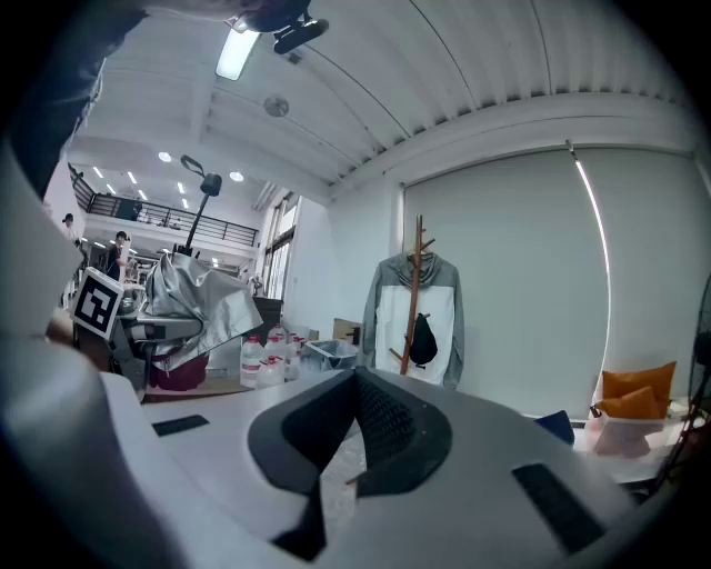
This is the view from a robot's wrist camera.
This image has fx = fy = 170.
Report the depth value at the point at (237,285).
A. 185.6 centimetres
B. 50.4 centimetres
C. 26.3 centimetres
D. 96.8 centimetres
C
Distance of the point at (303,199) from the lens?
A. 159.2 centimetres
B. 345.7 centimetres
B
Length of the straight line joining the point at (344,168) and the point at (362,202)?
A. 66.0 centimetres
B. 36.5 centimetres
A
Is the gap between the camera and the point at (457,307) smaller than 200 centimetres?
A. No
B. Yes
B
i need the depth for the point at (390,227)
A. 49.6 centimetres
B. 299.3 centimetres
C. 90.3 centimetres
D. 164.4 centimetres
D
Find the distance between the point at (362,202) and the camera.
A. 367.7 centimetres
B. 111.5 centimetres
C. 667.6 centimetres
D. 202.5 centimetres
D
